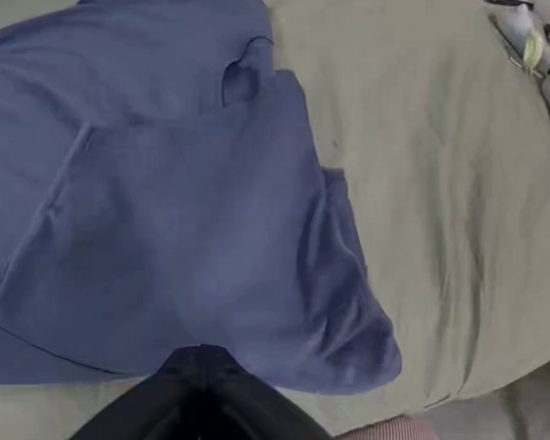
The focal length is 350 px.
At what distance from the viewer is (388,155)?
252mm

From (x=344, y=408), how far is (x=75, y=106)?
11.66 inches

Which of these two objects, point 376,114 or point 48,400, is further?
point 376,114

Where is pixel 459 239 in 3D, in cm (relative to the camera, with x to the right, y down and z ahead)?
(12.5, 1.3, 21.9)

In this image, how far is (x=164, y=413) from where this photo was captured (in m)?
0.071

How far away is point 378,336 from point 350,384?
2.7 centimetres

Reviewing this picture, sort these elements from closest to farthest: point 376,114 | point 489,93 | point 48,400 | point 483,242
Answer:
1. point 48,400
2. point 483,242
3. point 376,114
4. point 489,93

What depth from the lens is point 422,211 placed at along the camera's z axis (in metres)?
0.229

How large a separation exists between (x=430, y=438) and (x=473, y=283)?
96 millimetres

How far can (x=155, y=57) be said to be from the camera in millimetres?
299

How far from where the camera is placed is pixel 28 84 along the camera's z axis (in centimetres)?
27.5

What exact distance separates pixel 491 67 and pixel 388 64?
0.459 feet

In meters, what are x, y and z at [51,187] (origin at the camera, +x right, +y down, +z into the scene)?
(-0.156, -0.022, 0.210)

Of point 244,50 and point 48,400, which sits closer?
point 48,400

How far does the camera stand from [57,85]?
272mm

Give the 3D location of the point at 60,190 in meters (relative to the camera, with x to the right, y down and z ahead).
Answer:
(-0.146, -0.020, 0.208)

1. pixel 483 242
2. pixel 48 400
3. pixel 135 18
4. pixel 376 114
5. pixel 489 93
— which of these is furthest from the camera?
pixel 135 18

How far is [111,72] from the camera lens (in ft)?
0.936

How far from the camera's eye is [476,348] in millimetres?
184

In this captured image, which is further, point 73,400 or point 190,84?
point 190,84

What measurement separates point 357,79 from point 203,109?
0.463 ft

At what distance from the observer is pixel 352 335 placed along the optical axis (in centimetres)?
16.2

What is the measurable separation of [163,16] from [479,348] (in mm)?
425
